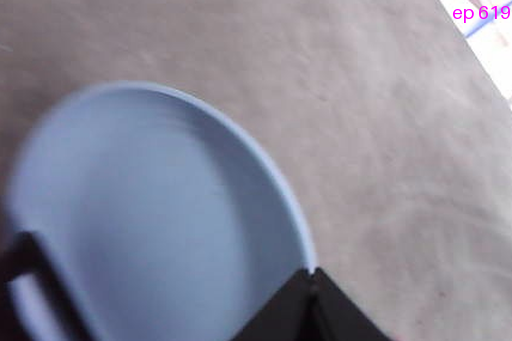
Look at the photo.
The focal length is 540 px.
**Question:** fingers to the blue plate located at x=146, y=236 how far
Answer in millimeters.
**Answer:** 209 millimetres

